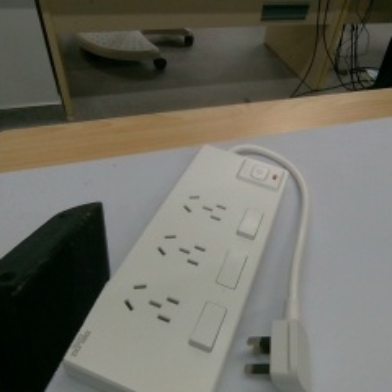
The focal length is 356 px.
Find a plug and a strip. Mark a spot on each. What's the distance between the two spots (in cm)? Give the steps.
Plug: at (280, 358), depth ≈ 19.7 cm
Strip: at (192, 270), depth ≈ 24.0 cm
Difference across the image ≈ 6.7 cm
Depth difference = 24.0 - 19.7 = 4.3 cm
Straight-line distance = √(difference across the image² + depth difference²) = √(6.7² + 4.3²) = 8.0 cm
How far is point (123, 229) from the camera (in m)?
0.288
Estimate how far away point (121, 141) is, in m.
0.399
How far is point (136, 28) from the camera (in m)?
1.302
